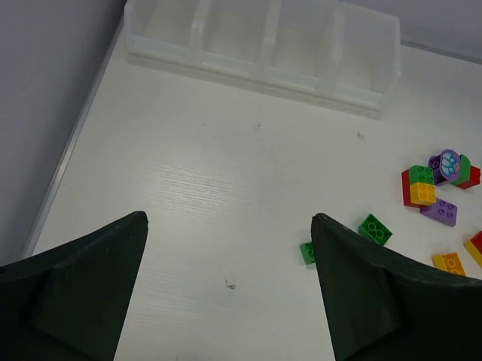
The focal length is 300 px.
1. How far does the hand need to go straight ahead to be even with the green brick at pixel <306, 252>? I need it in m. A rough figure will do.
0.12 m
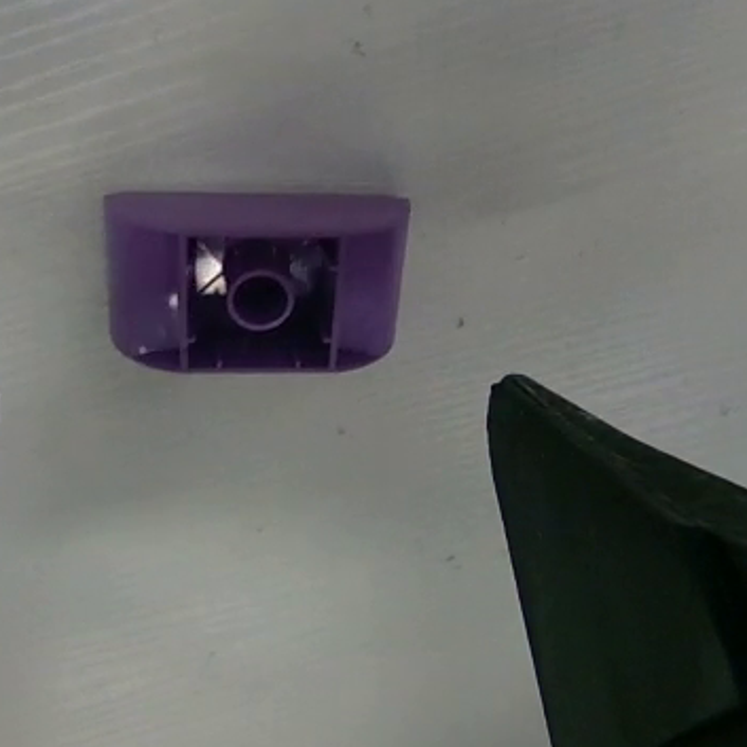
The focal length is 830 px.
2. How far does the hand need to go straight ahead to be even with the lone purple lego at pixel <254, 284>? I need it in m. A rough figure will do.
0.02 m
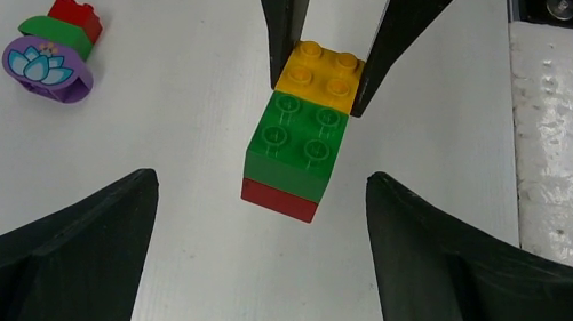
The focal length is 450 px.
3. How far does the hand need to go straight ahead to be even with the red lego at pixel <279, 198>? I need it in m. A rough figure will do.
0.01 m
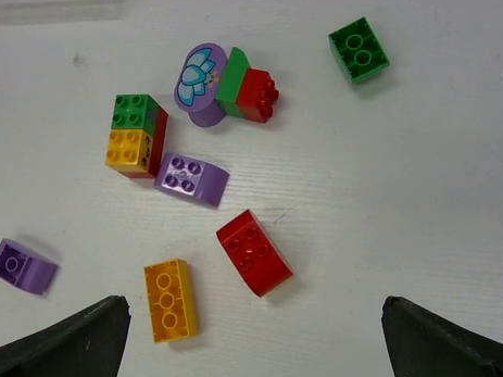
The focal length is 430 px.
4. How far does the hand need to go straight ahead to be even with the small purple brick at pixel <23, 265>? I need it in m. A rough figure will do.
0.15 m
